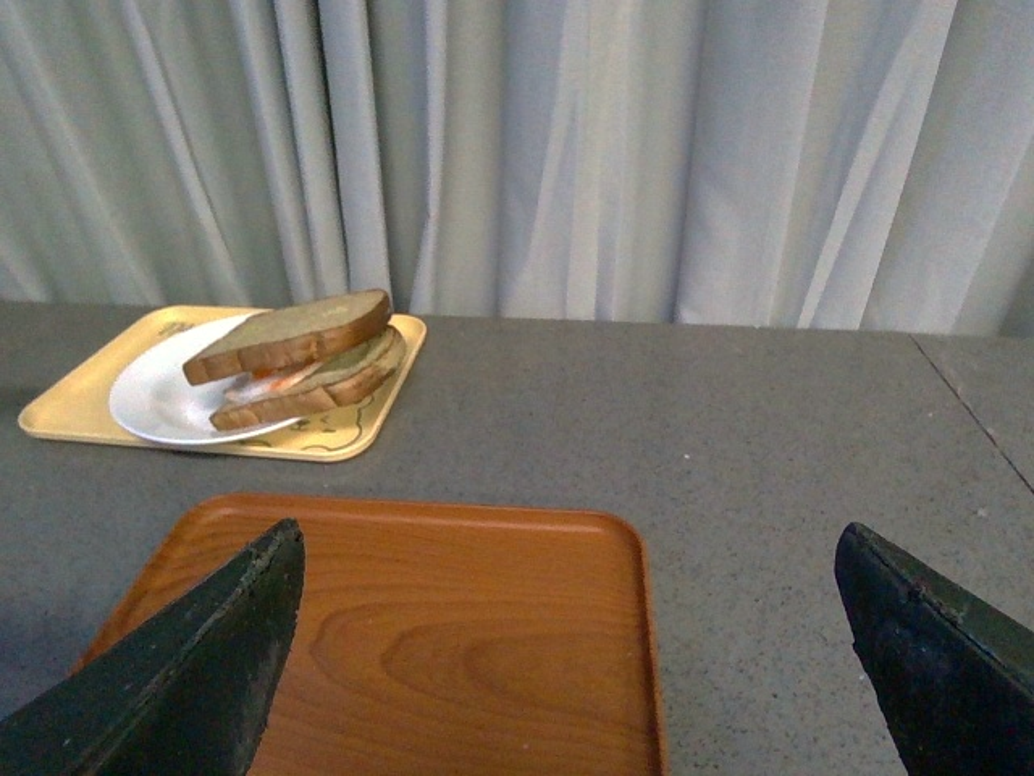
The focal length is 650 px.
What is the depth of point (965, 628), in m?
0.074
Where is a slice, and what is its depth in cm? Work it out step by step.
Pixel: (357, 371)
Endpoints: (235, 430), (404, 349)
Size in the image = √((404 − 235)² + (430 − 349)²) = 187 px
Physical size ≈ 14.1 cm
Depth = focal length × physical size / size in the image = 650 × 14.1 / 187 = 49.0 cm
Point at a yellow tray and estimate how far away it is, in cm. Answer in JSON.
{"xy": [70, 413], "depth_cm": 55.5}
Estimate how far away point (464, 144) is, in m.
0.596
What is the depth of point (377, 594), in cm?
38.5
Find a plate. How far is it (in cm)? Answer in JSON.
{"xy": [152, 400], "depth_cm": 54.0}
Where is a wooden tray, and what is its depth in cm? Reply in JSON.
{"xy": [475, 639], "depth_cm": 35.9}
